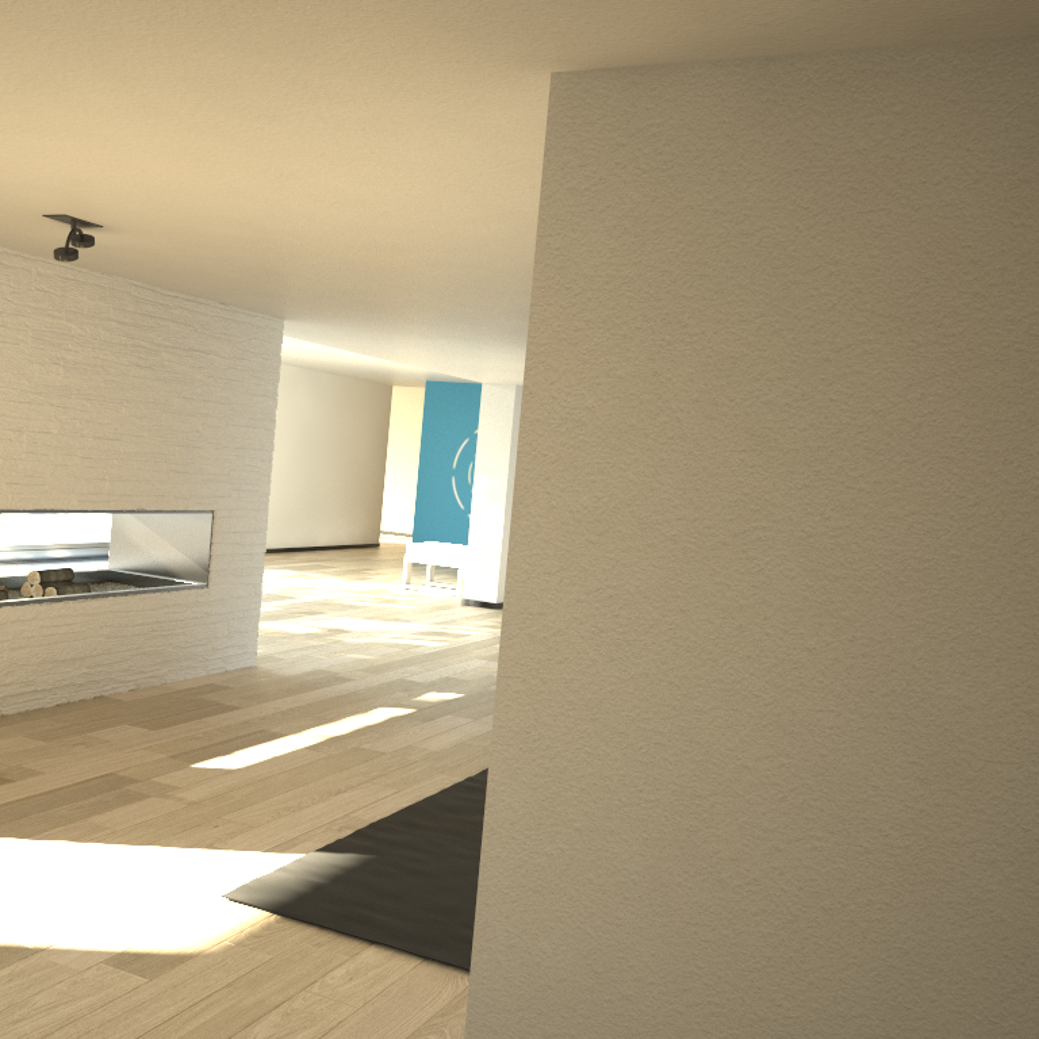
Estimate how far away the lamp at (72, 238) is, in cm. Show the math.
Endpoints: (43, 216), (102, 225)
Physical size ~ 20.6 cm
Apparent size = sqrt((102 - 43)**2 + (225 - 216)**2) = 60 px
Focal length ~ 1200 px
Depth = focal length * physical size / apparent size = 1200 * 20.6 / 60 = 412.0 cm
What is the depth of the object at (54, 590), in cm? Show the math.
Endpoints: (33, 592), (80, 586)
Physical size ~ 23.2 cm
Apparent size = sqrt((80 - 33)**2 + (592 - 586)**2) = 47 px
Depth = focal length * physical size / apparent size = 1200 * 23.2 / 47 = 592.3 cm
